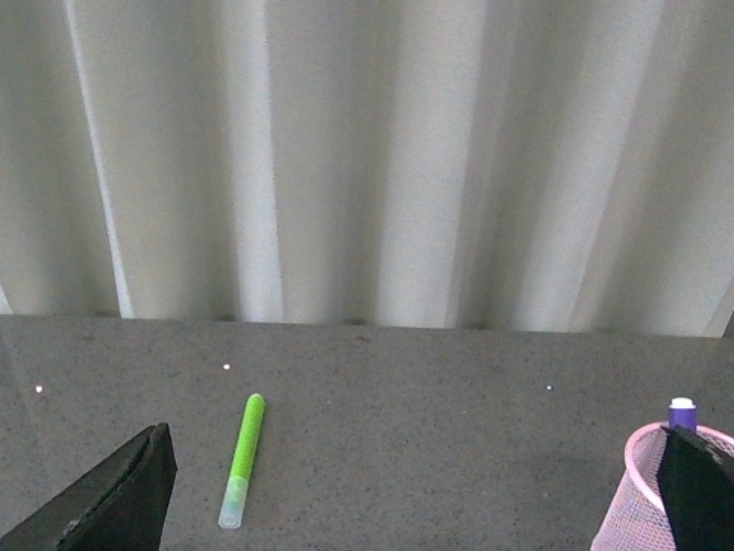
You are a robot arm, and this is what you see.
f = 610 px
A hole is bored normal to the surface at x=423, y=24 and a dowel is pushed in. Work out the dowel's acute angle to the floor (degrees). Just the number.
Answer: 3
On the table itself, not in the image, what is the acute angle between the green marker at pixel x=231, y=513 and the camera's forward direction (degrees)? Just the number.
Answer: 1
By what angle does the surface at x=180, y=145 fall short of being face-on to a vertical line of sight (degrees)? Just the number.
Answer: 87
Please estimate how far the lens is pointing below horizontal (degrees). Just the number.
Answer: 27
